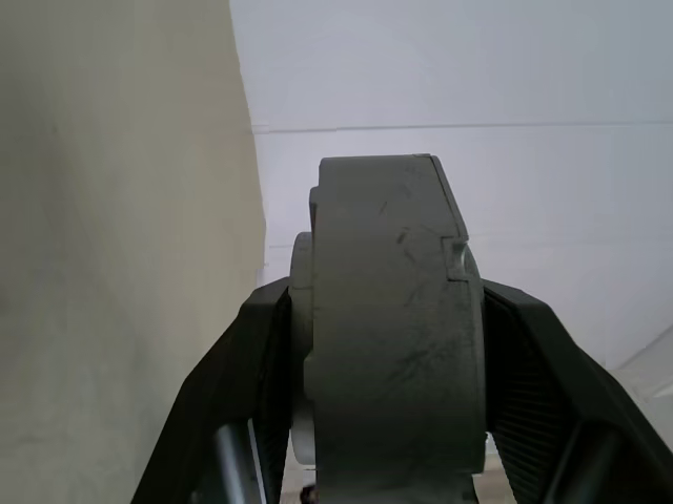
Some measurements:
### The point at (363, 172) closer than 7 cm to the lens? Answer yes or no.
no

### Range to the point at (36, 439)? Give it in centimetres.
12 cm

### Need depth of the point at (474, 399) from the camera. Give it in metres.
0.07 m

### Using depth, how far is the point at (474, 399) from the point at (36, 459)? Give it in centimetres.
13 cm

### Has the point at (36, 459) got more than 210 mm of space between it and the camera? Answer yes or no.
no

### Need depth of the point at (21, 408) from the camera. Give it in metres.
0.11 m

